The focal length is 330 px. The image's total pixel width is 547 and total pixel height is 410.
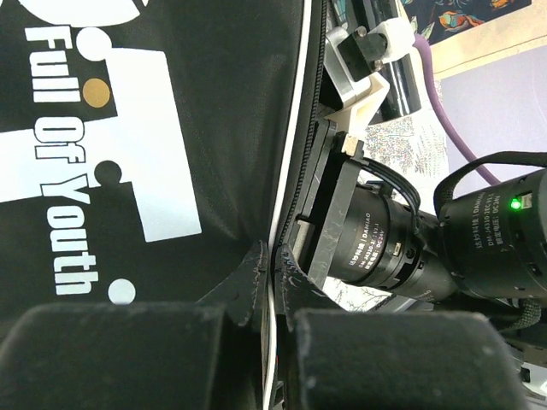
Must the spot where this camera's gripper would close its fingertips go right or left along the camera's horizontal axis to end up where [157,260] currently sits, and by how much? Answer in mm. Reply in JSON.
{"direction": "left", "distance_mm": 51}

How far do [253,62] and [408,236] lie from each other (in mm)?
122

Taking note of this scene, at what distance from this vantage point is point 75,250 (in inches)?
5.75

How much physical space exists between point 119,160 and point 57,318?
124 mm

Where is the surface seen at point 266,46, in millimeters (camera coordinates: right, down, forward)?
(-4, -71, 145)

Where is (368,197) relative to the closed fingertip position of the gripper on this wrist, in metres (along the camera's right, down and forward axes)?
(0.053, -0.025, 0.031)

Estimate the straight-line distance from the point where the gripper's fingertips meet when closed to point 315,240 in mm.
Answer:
24

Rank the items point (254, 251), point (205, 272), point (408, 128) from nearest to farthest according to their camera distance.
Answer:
1. point (254, 251)
2. point (205, 272)
3. point (408, 128)

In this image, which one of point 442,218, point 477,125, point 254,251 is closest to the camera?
point 254,251

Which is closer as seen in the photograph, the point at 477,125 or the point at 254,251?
the point at 254,251

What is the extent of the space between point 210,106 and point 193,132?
0.014 m

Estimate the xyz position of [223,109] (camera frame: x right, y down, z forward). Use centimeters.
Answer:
(-2.3, -4.3, 14.7)

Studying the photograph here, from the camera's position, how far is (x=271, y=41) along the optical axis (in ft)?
0.475

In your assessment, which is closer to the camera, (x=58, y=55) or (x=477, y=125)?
(x=58, y=55)

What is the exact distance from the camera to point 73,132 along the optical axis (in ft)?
0.466

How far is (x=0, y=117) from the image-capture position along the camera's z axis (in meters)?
0.137

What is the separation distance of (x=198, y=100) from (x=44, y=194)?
78 millimetres

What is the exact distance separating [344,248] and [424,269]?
0.053 meters

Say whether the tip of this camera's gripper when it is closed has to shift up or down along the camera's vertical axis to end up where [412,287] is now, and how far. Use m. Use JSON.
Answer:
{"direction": "down", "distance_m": 0.027}

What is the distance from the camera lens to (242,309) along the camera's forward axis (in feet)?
0.253

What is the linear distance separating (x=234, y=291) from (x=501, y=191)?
0.449 ft

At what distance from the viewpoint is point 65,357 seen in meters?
0.031

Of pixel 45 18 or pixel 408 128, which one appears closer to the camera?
pixel 45 18

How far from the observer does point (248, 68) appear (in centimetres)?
14.6

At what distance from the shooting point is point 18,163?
0.140 m

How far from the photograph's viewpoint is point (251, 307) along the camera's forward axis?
7.9 centimetres

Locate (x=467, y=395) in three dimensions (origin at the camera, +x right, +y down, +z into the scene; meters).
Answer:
(0.017, 0.017, 0.029)
